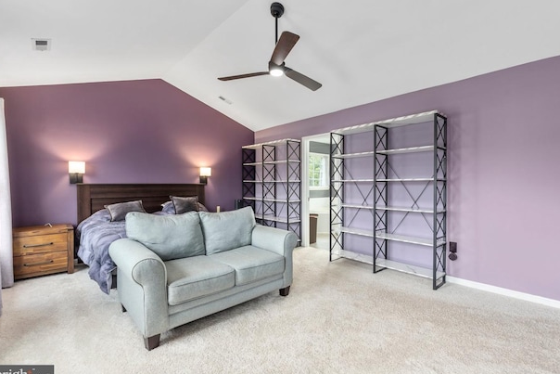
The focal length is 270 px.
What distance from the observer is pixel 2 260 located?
336 cm

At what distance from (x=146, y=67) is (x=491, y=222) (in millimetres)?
5339

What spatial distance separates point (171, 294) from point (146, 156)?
3.61 m

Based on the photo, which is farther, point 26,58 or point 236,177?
point 236,177

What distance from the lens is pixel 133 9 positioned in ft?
8.86

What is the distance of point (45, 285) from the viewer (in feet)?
11.3

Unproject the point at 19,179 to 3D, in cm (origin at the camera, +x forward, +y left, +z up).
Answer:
(400, 373, 11)

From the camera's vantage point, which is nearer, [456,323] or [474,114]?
[456,323]

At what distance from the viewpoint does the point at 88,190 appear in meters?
4.46

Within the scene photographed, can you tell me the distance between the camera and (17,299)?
303cm

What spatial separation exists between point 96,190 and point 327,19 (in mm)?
4283

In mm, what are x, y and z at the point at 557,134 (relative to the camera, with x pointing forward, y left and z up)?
(2689, -2806, 535)

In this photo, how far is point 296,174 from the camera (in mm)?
5611

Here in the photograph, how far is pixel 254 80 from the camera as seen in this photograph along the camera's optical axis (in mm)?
4439

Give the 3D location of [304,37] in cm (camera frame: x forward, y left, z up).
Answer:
(324, -29, 178)

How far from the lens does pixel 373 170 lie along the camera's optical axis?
419cm

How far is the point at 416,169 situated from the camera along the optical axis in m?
3.76

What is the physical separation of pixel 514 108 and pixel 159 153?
537 centimetres

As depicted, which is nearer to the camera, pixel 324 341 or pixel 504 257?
pixel 324 341

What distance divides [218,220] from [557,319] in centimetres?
347

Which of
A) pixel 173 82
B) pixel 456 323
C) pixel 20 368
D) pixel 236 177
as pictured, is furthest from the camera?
pixel 236 177

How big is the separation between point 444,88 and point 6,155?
5568 mm

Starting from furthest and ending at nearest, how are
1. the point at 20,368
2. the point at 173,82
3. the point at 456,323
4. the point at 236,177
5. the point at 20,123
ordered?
the point at 236,177, the point at 173,82, the point at 20,123, the point at 456,323, the point at 20,368
